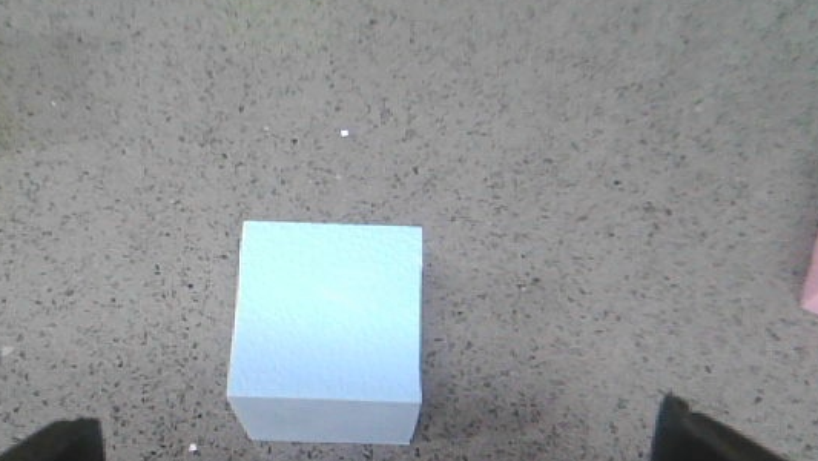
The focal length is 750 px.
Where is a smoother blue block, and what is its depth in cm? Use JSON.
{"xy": [327, 332], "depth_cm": 23.5}
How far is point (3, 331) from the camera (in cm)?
29.9
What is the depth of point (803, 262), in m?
0.315
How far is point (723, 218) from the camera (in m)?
0.324
